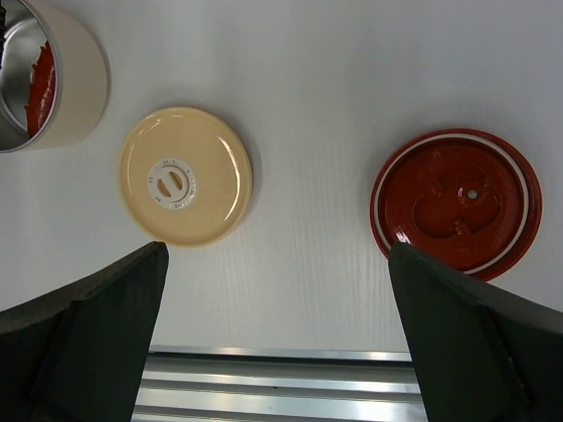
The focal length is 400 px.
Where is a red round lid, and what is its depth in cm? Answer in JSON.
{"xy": [456, 194], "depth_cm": 28.8}
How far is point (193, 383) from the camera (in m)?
0.368
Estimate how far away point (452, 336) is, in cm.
9.6
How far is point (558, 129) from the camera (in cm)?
27.3
